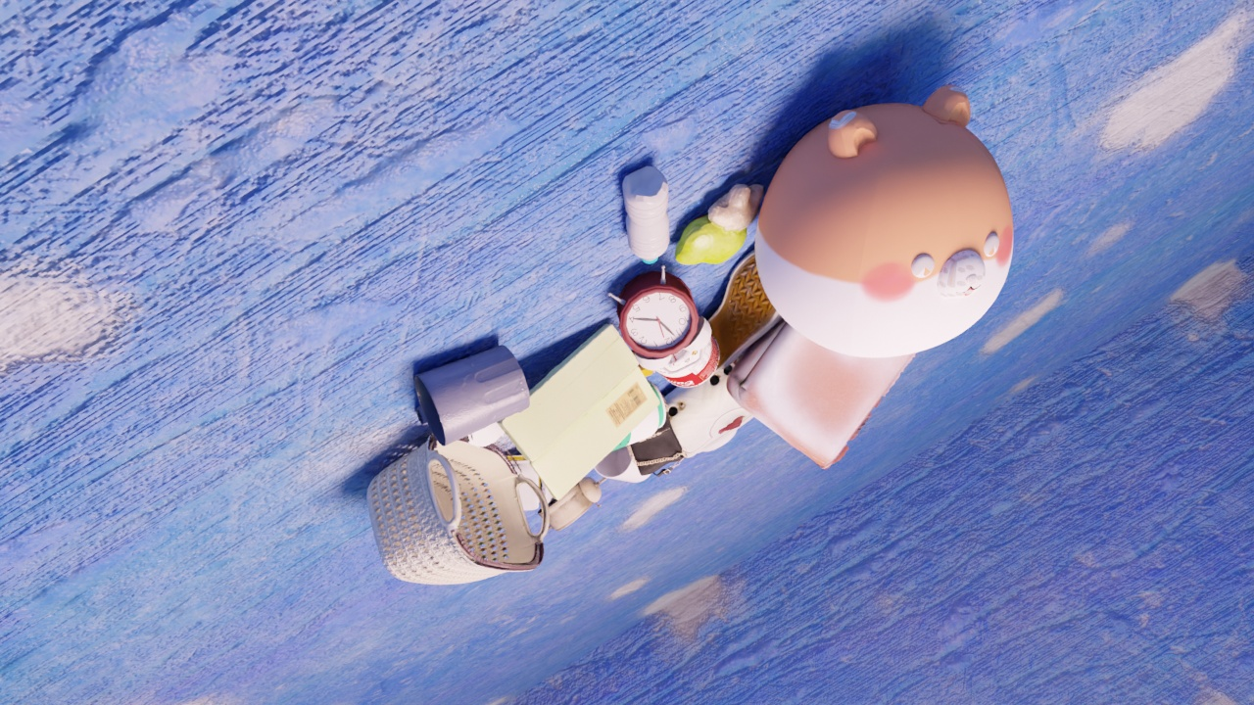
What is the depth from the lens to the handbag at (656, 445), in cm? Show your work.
Edges: (631, 456), (677, 411)
True size across the view ≈ 9.6 cm
Size in pixels = sqrt((677 - 631)^2 + (456 - 411)^2) = 64 px
Focal length ≈ 900 px
Depth = focal length * true size / size in pixels = 900 * 9.6 / 64 = 135.0 cm
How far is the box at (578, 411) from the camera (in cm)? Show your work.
Edges: (527, 459), (636, 359)
True size across the view ≈ 18.0 cm
Size in pixels = sqrt((636 - 527)^2 + (459 - 359)^2) = 148 px
Depth = focal length * true size / size in pixels = 900 * 18.0 / 148 = 109.5 cm
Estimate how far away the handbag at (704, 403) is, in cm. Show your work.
Edges: (679, 444), (751, 414)
True size across the view ≈ 12.0 cm
Size in pixels = sqrt((751 - 679)^2 + (444 - 414)^2) = 78 px
Depth = focal length * true size / size in pixels = 900 * 12.0 / 78 = 138.5 cm
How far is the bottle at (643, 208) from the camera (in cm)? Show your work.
Edges: (642, 167), (653, 263)
True size across the view ≈ 9.8 cm
Size in pixels = sqrt((653 - 642)^2 + (263 - 167)^2) = 97 px
Depth = focal length * true size / size in pixels = 900 * 9.8 / 97 = 90.9 cm
